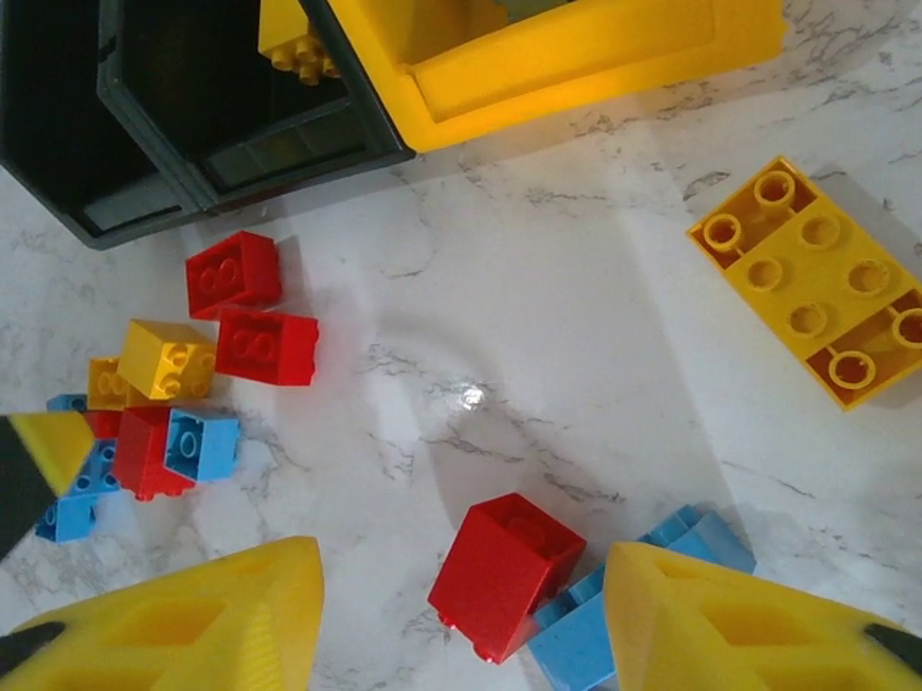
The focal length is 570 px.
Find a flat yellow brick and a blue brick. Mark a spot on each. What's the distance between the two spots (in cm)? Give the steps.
Flat yellow brick: pixel (814, 281), depth ≈ 14.5 cm
Blue brick: pixel (591, 641), depth ≈ 15.9 cm
Offset across the image ≈ 11.4 cm
Depth offset = 15.9 - 14.5 = 1.4 cm
Straight-line distance = sqrt(offset across the image^2 + depth offset^2) = sqrt(11.4^2 + 1.4^2) = 11.5 cm
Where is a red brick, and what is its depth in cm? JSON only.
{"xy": [504, 573], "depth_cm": 17.5}
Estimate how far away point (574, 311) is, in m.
0.201
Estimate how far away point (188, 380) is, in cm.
30.1
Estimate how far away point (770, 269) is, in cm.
15.1
